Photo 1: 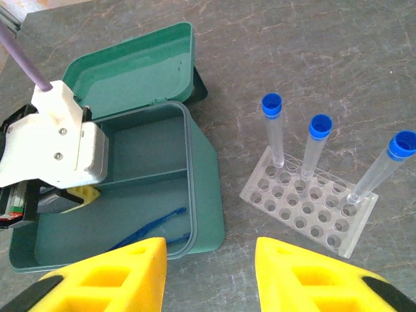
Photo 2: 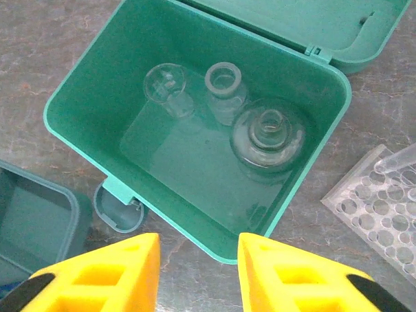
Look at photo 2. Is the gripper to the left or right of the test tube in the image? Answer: left
